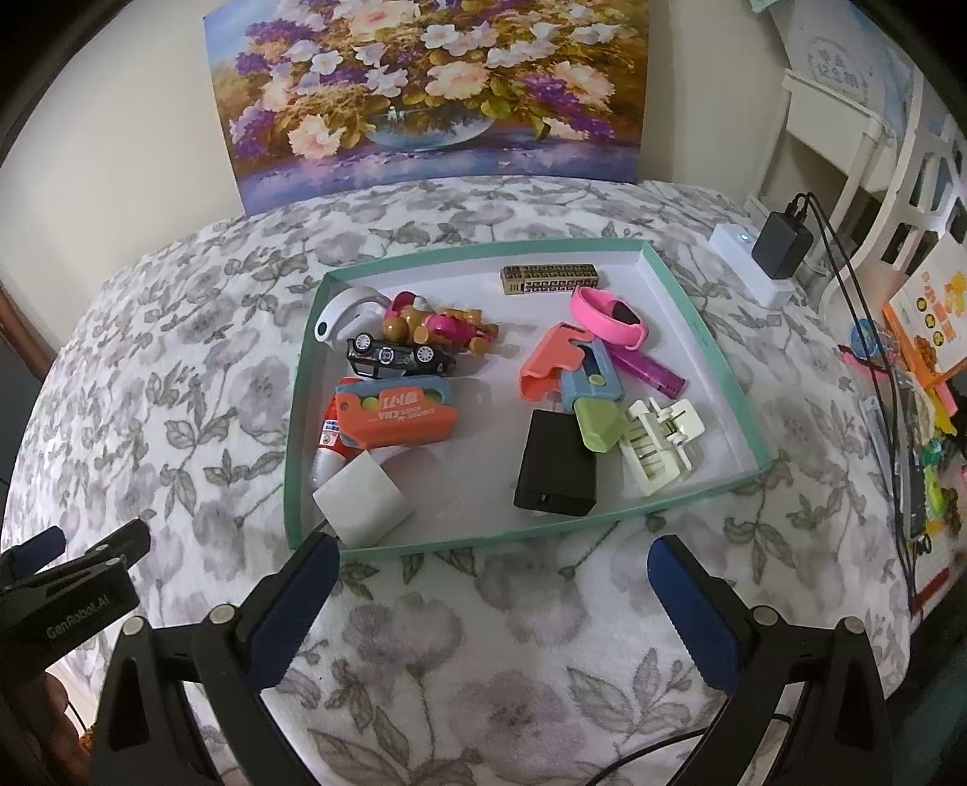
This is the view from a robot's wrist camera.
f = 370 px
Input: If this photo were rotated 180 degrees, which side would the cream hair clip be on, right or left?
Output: left
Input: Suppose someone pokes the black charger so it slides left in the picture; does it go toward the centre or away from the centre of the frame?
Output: toward the centre
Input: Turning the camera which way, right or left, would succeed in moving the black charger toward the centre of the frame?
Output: right
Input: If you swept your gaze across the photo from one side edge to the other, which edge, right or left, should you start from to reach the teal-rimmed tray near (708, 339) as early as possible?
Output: right
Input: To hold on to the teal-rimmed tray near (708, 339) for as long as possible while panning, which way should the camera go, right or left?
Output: right
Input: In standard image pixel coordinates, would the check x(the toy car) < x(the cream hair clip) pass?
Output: yes
